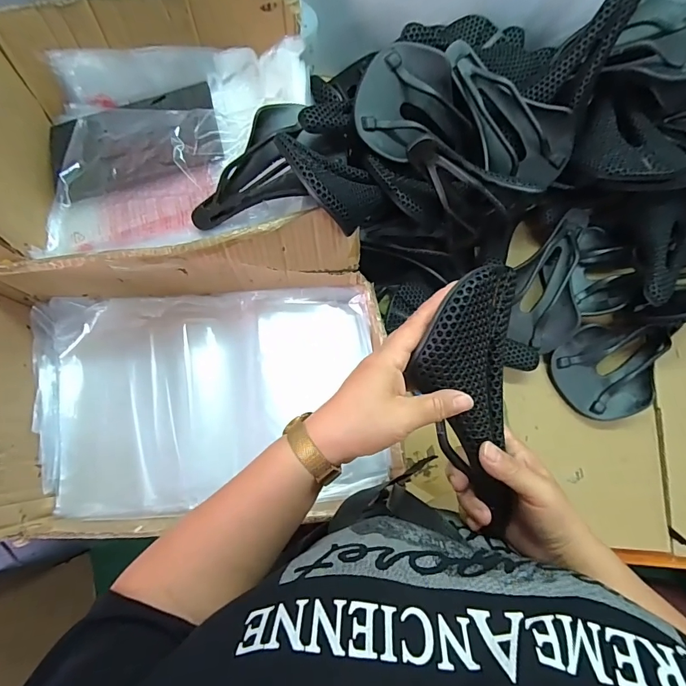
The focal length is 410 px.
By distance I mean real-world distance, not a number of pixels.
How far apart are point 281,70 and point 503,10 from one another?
1.172 ft

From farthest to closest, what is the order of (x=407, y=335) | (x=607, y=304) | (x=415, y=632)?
(x=607, y=304), (x=407, y=335), (x=415, y=632)

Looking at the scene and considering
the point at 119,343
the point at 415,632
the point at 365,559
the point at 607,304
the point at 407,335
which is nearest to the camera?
the point at 415,632

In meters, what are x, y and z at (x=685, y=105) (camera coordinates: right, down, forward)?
(0.462, -0.320, 0.572)

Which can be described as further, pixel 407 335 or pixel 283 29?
pixel 283 29

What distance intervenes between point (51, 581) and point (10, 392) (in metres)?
0.84

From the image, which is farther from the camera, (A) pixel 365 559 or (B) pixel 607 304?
(B) pixel 607 304

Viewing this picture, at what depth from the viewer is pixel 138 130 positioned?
58.9 centimetres

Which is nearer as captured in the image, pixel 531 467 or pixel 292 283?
pixel 531 467

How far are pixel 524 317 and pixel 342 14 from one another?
56.2 cm

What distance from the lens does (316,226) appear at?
47.2cm

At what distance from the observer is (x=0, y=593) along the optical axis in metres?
0.89

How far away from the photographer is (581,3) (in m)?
0.59

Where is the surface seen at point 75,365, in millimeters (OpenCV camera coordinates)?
(-356, 29, 538)

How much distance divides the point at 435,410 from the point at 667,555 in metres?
0.54

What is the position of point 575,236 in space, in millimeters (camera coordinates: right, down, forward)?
(340, -156, 616)

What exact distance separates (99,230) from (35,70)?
0.22 m

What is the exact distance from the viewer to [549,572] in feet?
0.75

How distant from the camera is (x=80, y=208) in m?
0.58

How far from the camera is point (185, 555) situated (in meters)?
0.28

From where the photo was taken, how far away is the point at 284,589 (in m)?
0.22

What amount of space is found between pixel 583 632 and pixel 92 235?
674 mm

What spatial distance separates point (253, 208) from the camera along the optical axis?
558 mm
